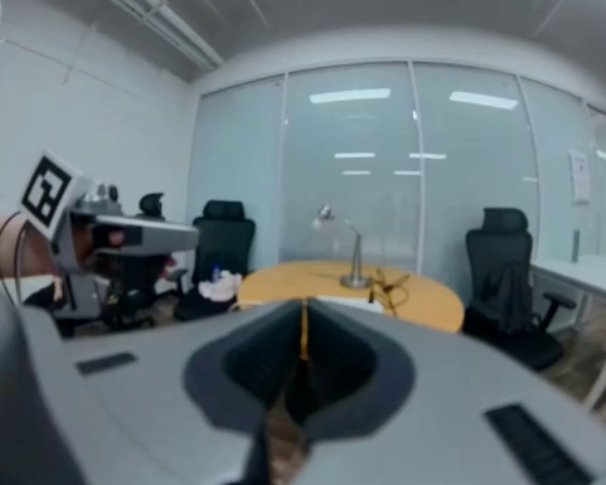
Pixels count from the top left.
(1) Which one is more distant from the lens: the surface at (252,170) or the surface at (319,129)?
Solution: the surface at (252,170)
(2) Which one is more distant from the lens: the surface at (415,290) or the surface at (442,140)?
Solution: the surface at (442,140)
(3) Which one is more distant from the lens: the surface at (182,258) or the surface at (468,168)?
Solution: the surface at (182,258)
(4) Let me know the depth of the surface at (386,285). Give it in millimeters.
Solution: 830 millimeters
